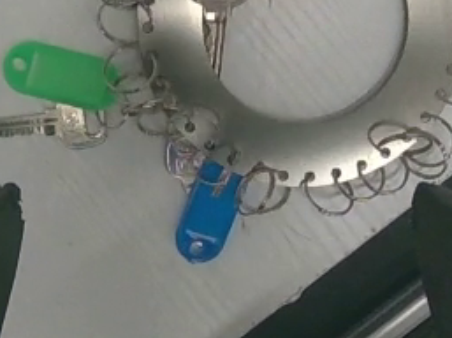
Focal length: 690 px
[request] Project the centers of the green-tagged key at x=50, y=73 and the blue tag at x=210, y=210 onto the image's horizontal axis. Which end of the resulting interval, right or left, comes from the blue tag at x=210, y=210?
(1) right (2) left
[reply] 1
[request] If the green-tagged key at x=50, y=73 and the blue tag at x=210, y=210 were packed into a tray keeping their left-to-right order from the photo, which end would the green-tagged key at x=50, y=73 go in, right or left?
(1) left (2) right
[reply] 1
